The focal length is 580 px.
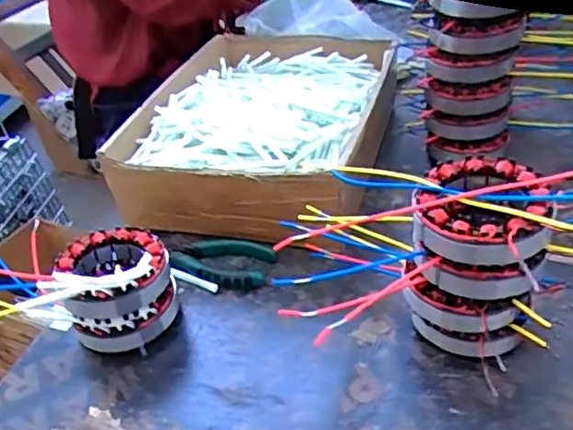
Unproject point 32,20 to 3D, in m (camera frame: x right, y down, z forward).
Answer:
(-0.517, -0.396, 1.181)

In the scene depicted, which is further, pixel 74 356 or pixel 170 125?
pixel 170 125

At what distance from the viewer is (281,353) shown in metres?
0.445

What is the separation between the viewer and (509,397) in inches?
15.55

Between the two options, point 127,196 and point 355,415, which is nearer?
point 355,415

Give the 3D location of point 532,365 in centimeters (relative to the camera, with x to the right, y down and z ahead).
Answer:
(17.5, 10.7, 41.2)

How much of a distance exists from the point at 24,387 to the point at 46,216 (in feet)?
3.154

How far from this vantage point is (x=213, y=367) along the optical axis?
1.464 ft

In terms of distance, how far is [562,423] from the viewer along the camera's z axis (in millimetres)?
375

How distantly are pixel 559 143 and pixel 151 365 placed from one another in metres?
0.495

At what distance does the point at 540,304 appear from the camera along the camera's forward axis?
456 mm

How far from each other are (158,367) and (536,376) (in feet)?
0.920

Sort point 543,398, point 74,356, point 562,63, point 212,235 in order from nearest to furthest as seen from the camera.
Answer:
point 543,398, point 74,356, point 212,235, point 562,63

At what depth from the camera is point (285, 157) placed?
1.724 feet

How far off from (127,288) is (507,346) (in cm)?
27.6

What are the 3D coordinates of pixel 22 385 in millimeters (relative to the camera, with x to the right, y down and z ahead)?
(-202, 130, 444)

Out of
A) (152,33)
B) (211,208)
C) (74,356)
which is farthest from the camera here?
(152,33)

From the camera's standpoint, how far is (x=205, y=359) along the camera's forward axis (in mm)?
454

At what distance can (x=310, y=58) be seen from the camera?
0.738 metres

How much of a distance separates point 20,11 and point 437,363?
3.720 feet

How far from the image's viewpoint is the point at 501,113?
0.596 meters

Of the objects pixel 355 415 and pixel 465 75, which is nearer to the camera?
pixel 355 415

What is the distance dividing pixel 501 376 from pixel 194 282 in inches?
10.25
